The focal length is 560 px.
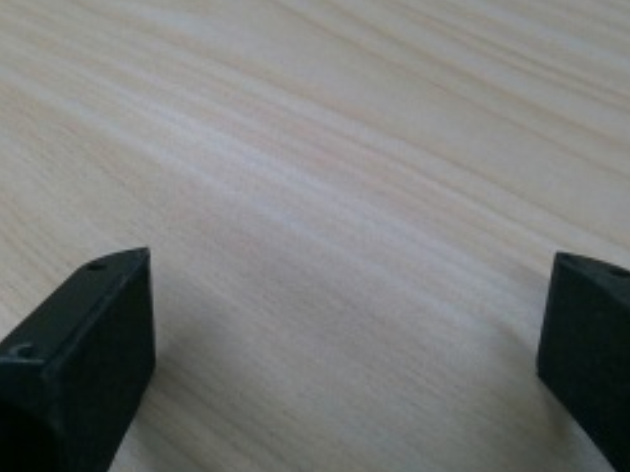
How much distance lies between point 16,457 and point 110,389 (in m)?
0.015

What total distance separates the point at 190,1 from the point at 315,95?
5.1cm

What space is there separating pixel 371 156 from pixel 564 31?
0.072m

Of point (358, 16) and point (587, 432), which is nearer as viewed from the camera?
point (587, 432)

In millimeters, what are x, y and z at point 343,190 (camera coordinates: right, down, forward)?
(6, -10, 127)

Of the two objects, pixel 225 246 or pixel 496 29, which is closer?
pixel 225 246

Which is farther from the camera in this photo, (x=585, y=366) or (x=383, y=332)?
(x=383, y=332)

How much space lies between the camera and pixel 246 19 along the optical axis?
15.5cm

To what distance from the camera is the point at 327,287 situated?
4.51 inches

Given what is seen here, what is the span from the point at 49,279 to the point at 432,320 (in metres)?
0.079

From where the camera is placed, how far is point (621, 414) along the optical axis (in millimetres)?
71

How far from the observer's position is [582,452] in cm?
10.0

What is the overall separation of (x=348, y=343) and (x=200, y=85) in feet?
0.254

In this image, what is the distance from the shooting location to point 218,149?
13.2cm

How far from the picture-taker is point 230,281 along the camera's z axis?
11.4cm

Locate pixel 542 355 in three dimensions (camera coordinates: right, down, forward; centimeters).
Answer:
(4.2, 2.3, 10.5)

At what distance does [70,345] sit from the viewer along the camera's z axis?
0.063 meters

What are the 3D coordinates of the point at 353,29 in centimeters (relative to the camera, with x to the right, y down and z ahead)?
(1.0, -5.7, 15.5)

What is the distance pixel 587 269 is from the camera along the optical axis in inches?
3.14

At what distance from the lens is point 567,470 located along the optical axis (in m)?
0.099

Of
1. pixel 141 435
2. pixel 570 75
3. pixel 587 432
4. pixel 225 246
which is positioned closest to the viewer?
pixel 587 432

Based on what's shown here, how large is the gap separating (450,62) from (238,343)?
0.094 metres

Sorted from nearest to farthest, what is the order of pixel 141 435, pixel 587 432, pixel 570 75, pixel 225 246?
pixel 587 432
pixel 141 435
pixel 225 246
pixel 570 75
